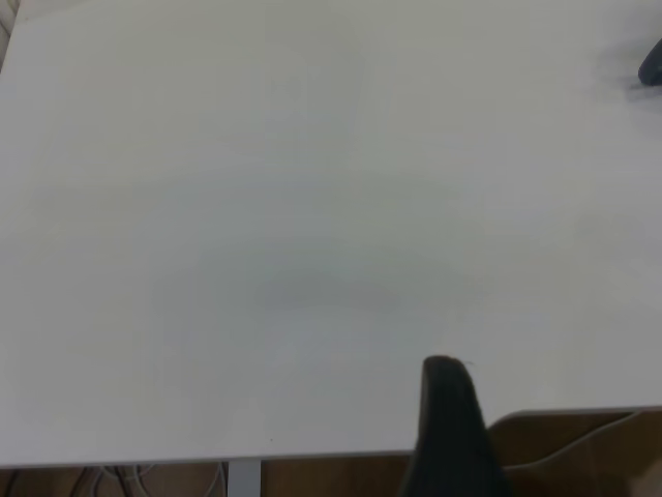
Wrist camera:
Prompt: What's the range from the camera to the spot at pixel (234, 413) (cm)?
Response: 46.8cm or so.

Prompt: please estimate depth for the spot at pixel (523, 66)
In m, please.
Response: 0.597m or so.

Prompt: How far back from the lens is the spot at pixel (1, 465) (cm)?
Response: The depth is 45.9cm.

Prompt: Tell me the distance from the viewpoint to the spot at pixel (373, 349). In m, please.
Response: The camera is 0.485m from the spot at pixel (373, 349).

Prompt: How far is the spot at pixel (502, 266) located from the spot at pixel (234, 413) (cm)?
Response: About 23.9cm.

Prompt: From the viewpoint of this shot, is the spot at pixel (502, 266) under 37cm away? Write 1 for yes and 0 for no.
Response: 0

